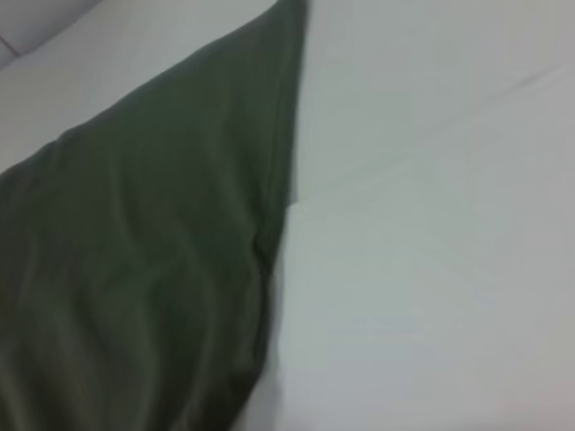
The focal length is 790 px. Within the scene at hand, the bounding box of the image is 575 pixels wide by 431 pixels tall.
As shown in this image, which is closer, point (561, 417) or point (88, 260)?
point (561, 417)

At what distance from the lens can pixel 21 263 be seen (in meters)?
0.590

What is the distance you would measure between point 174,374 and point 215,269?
0.220 feet

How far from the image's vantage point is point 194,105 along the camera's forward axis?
593mm

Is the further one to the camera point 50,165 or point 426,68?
point 50,165

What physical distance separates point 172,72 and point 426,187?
1.128 ft

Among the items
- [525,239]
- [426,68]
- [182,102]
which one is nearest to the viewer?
[525,239]

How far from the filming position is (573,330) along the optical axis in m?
0.289

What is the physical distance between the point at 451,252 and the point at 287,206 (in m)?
0.118

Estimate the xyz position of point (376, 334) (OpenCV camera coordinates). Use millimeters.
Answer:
(38, 51, 339)

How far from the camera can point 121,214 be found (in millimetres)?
544

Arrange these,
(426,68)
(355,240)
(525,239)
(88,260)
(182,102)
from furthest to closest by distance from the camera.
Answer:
1. (182,102)
2. (88,260)
3. (426,68)
4. (355,240)
5. (525,239)

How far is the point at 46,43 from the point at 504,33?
73.6cm

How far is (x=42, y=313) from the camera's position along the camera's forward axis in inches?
20.26

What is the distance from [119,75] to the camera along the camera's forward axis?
751 millimetres

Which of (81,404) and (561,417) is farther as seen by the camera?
(81,404)

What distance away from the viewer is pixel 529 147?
0.360m

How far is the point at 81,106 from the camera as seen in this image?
0.759 metres

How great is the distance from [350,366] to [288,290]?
65 millimetres

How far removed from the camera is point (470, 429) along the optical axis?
0.287 metres

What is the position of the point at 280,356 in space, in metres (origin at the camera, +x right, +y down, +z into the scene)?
(-0.003, 0.064, 0.361)

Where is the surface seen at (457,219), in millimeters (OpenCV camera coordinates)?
(75, 2, 356)

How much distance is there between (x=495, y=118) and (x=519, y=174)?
0.044 m
